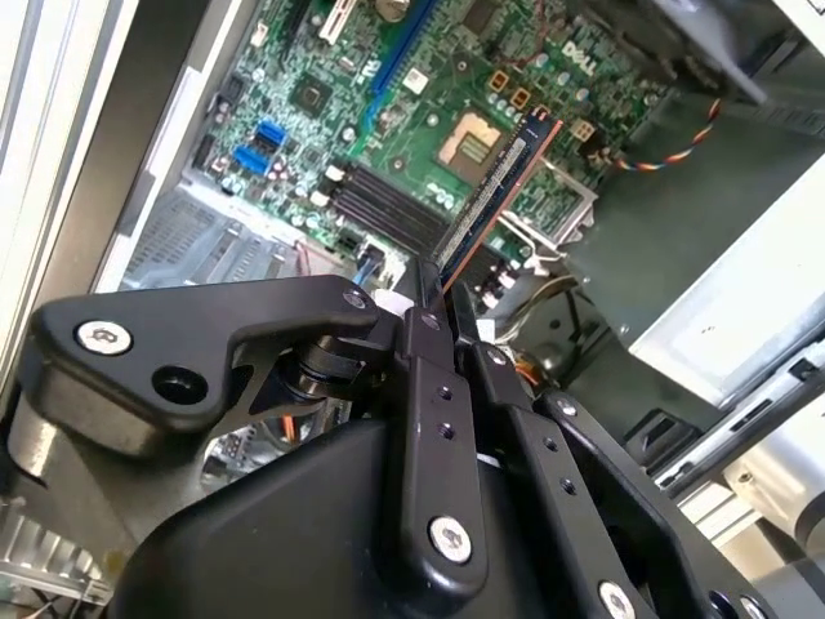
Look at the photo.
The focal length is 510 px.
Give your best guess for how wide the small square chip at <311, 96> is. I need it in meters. 0.022 m
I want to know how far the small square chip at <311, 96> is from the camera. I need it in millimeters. 333 mm
